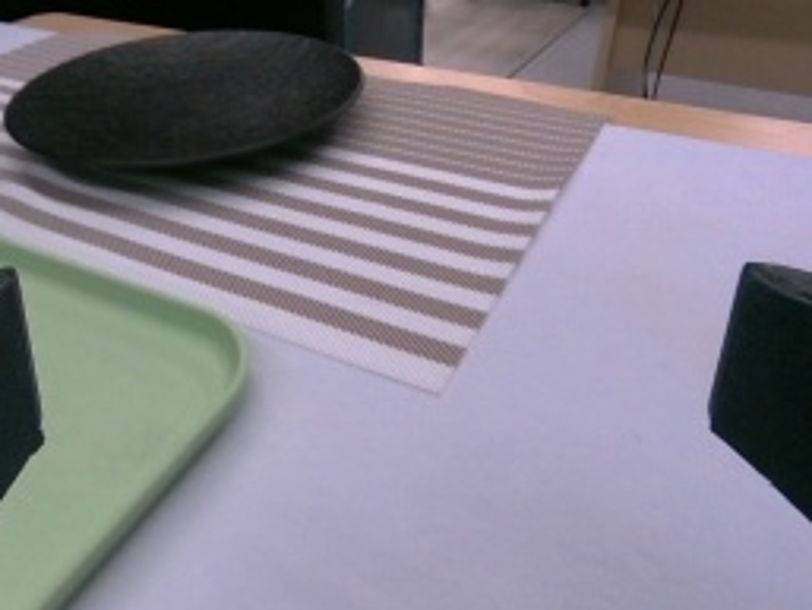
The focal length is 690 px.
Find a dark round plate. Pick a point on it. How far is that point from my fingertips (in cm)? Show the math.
Where the fingertips would meet: at (378, 356), depth ~ 11.2 cm
Dark round plate: at (187, 99), depth ~ 42.8 cm
Ahead = object depth - fingertip depth = 42.8 - 11.2 = 31.6 cm
Right of the fingertips ~ -9.3 cm
Down from the fingertips ~ -13.7 cm
Straight-line distance = sqrt(ahead**2 + right**2 + down**2) = sqrt(31.6**2 + (-9.3)**2 + (-13.7)**2) = 35.7 cm
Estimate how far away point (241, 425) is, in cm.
22.4
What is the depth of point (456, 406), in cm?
22.6
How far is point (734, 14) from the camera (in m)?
1.248
